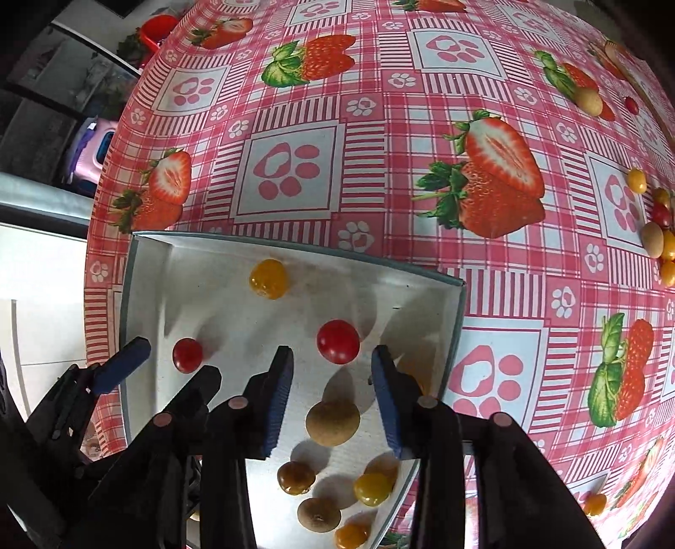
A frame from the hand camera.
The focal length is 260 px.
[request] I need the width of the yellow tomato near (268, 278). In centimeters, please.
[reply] About 2.1 cm.
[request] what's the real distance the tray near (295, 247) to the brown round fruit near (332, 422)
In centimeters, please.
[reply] About 8.4 cm.
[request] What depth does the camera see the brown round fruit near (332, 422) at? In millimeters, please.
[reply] About 113 mm.
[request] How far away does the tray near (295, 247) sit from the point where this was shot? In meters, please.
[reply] About 0.113 m.
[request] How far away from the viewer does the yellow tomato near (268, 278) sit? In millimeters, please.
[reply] About 132 mm.
